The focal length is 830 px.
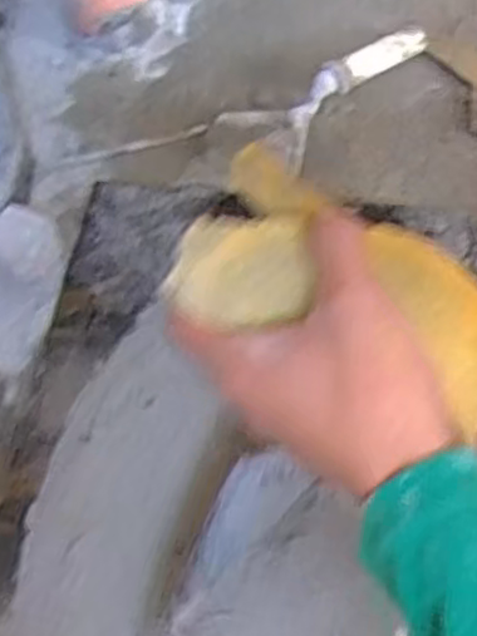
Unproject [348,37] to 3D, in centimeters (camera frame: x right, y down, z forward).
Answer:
(12.8, -33.2, 94.5)

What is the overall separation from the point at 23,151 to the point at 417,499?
672 millimetres

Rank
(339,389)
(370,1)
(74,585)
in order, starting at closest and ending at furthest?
(339,389) → (74,585) → (370,1)

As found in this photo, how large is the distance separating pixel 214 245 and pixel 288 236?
3.3 cm

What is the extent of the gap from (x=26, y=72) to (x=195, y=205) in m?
0.285

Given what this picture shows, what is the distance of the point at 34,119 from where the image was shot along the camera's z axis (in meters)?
0.909

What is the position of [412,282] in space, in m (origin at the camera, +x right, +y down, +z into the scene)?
(0.070, -0.014, 0.332)

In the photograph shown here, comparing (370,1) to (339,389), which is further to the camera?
(370,1)

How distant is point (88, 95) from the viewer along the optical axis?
36.33 inches

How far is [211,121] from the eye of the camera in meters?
0.876

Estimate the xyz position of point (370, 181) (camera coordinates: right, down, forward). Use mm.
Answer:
(134, -139, 831)

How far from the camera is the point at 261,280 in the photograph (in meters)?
0.340

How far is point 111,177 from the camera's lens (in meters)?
0.851

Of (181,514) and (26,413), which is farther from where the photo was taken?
(26,413)

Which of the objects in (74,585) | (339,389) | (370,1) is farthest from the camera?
(370,1)

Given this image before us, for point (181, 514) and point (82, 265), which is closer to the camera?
point (181, 514)

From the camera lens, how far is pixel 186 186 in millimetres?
832

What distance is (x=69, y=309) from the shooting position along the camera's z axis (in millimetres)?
784

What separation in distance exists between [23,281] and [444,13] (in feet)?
1.809

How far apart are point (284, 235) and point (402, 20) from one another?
0.690 m

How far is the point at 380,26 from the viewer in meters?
0.937

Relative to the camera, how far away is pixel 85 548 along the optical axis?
643mm

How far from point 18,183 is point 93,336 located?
0.177 meters
